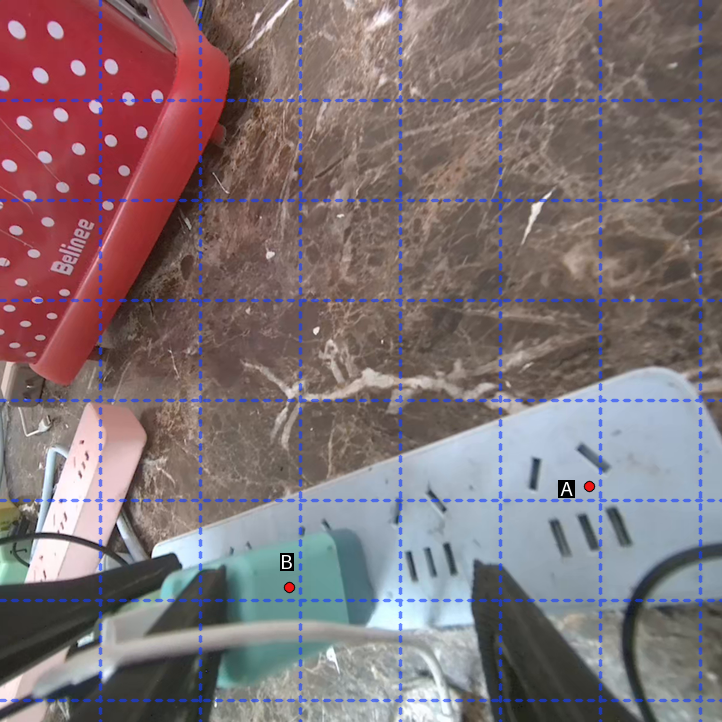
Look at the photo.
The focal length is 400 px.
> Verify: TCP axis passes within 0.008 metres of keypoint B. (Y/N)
N
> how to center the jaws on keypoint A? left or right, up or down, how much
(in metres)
0.065 right, then 0.008 up
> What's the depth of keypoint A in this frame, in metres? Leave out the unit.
0.112
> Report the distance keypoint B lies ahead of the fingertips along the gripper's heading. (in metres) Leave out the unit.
0.008
